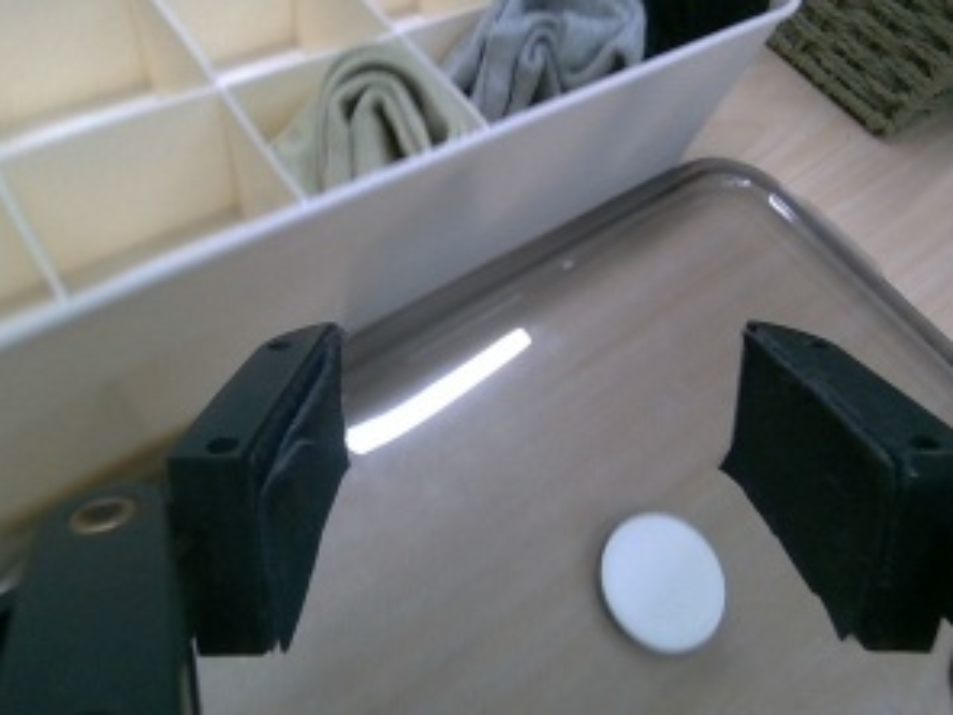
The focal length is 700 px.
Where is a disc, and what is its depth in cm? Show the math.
Pixel: (661, 581)
Edge pixels: (663, 513), (663, 652)
Apparent size = 652 − 513 = 139 px
Actual size ≈ 3.5 cm
Depth = focal length × actual size ÷ apparent size = 700 × 3.5 ÷ 139 = 17.6 cm
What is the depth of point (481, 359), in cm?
21.4
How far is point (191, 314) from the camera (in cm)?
14.3
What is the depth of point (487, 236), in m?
0.210
